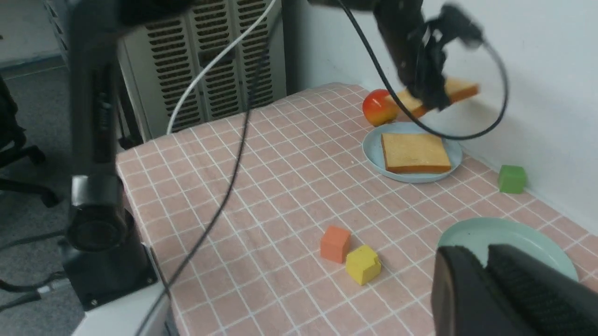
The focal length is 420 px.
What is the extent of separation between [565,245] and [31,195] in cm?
201.9

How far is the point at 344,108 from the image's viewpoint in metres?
0.992

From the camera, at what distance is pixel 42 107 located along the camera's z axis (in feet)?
7.909

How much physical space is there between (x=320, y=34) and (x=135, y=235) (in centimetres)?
79.3

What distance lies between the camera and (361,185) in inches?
30.11

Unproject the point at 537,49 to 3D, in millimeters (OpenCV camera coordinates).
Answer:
(355, -197, 662)

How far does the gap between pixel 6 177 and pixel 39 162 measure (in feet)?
0.485

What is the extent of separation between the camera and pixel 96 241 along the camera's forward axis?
51.3cm

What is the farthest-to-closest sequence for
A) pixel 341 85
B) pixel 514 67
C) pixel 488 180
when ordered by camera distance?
pixel 341 85 → pixel 488 180 → pixel 514 67

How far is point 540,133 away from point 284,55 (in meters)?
0.765

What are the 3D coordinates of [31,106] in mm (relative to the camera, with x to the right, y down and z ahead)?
(-1575, -394, 2422)

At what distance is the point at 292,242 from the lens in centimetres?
65.8

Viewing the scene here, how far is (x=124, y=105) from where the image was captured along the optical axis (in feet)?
3.488

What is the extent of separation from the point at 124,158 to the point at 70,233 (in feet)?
1.215

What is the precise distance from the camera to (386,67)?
0.959 m

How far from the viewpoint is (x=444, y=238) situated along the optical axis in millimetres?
646

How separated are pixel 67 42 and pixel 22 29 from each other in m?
2.676

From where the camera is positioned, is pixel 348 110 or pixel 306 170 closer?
pixel 306 170

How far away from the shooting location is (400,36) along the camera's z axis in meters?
0.523

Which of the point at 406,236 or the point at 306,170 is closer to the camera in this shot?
the point at 406,236

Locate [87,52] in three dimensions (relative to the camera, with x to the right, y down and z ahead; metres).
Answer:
(-0.209, -0.118, 0.404)

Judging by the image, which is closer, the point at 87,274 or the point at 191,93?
the point at 87,274

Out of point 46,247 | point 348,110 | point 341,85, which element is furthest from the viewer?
point 46,247
